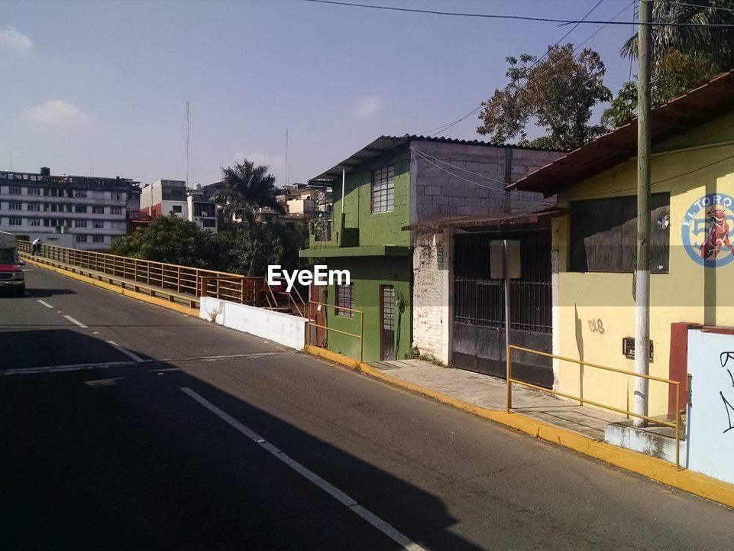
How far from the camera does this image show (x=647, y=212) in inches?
338

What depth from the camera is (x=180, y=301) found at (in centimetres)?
2540

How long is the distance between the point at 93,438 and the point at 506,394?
6662 millimetres

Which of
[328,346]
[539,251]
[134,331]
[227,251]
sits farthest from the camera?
[227,251]

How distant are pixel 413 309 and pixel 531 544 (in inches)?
440

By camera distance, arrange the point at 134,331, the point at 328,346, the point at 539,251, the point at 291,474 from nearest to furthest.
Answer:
the point at 291,474 < the point at 539,251 < the point at 134,331 < the point at 328,346

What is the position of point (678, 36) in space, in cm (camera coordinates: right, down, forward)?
(788, -604, 1603)

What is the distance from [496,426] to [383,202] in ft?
35.7

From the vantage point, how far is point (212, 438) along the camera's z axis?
8.38 m

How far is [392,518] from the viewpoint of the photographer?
19.7ft

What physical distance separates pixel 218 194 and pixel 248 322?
3347cm

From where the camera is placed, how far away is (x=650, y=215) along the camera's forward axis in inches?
357

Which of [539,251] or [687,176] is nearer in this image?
[687,176]

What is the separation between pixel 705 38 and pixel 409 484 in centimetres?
1443

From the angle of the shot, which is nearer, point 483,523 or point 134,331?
point 483,523

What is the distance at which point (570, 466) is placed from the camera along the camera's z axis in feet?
25.6

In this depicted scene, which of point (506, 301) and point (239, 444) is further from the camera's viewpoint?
point (506, 301)

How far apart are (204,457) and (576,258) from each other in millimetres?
7104

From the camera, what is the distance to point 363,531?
5.71m

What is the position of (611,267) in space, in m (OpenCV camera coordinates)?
(4.07, -0.13, 10.61)

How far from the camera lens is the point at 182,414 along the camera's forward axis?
9.47 metres

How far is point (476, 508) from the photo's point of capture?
6322mm

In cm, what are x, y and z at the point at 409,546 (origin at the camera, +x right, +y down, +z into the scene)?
(36, 228, 544)
